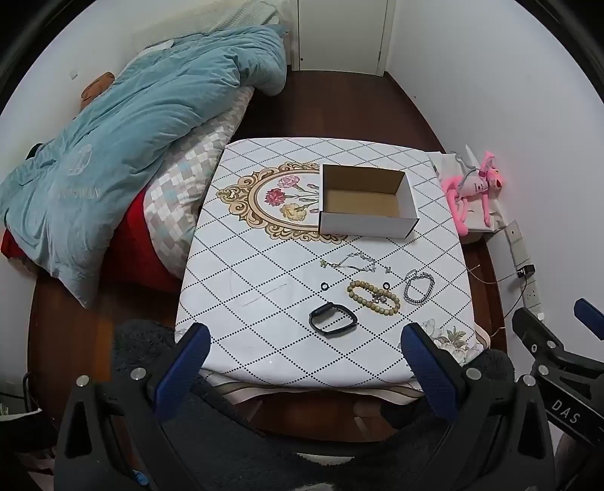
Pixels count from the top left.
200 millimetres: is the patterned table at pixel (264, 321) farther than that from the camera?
Yes

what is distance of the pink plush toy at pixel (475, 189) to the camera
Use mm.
Approximately 746 millimetres

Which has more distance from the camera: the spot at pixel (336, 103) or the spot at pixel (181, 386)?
The spot at pixel (336, 103)

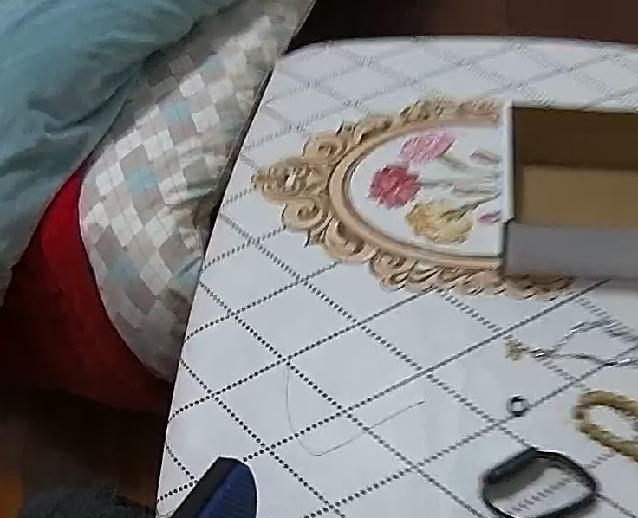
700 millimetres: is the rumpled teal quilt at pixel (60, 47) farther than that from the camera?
No

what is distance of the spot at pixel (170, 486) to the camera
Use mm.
Approximately 370 millimetres

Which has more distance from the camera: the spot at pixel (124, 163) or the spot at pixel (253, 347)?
The spot at pixel (124, 163)

